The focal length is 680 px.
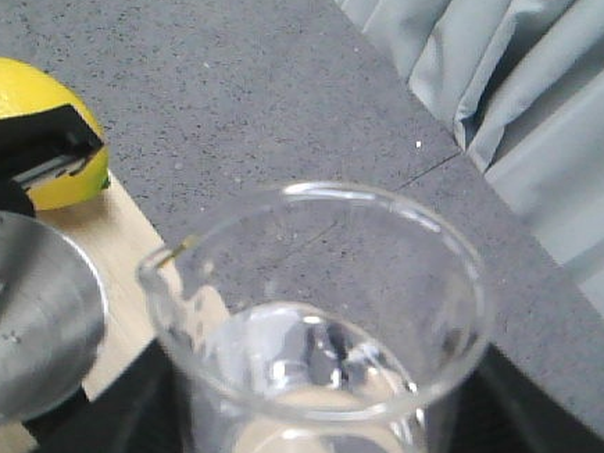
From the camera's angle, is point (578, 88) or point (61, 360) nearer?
point (61, 360)

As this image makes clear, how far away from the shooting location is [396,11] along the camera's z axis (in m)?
0.59

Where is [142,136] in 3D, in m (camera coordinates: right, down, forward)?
(-0.100, -0.056, 0.427)

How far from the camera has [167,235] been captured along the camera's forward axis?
1.297 feet

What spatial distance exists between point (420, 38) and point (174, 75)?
24.7 cm

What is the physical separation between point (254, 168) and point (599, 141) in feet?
0.91

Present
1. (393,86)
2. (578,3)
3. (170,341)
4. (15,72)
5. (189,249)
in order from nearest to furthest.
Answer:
1. (170,341)
2. (189,249)
3. (15,72)
4. (578,3)
5. (393,86)

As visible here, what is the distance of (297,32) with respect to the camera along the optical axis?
1.891 ft

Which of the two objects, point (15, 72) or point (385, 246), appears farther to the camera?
point (15, 72)

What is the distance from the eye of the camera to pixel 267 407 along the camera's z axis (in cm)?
9.2

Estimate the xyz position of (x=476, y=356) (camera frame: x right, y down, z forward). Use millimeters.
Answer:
(26, 20, 103)

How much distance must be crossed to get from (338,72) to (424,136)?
0.09m

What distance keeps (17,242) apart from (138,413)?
0.08 meters

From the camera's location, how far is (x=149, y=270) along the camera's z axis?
17.2cm

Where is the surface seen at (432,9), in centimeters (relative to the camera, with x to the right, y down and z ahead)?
(11.4, -19.1, 58.7)

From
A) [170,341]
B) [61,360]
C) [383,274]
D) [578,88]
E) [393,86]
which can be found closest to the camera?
[170,341]

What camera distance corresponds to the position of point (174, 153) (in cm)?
43.2

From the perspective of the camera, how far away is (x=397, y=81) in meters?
0.61

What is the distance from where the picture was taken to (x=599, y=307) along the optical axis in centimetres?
58.2

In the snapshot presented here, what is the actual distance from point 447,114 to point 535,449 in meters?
0.55

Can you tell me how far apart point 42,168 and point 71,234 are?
0.444 ft

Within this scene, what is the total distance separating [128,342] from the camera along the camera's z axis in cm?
33.0

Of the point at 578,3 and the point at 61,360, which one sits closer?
the point at 61,360
